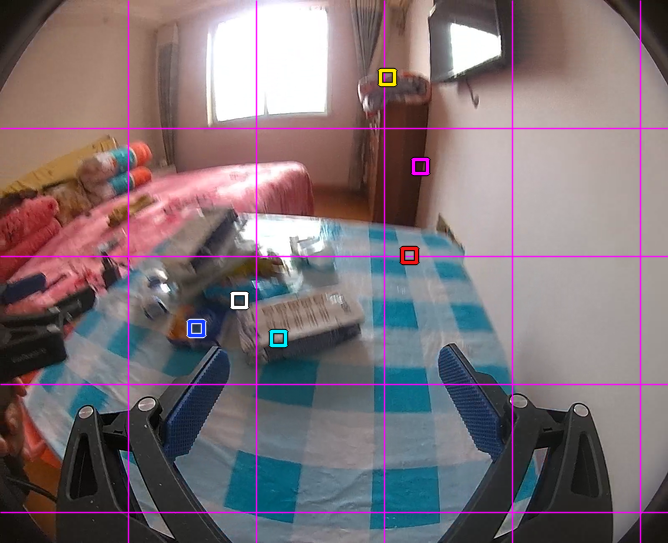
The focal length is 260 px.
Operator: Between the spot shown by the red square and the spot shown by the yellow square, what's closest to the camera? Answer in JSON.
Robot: {"result": "spot shown by the red square"}
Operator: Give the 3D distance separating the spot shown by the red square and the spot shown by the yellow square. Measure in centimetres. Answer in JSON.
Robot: {"result_cm": 135.1}
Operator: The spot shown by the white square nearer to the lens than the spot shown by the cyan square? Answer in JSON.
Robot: {"result": false}
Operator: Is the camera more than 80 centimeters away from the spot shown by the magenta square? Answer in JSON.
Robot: {"result": true}
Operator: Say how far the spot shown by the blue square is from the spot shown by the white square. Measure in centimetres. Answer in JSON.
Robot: {"result_cm": 6.2}
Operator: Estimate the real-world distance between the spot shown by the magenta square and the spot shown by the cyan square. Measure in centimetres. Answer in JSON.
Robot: {"result_cm": 159.6}
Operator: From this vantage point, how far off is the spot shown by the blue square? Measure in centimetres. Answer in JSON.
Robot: {"result_cm": 25.2}
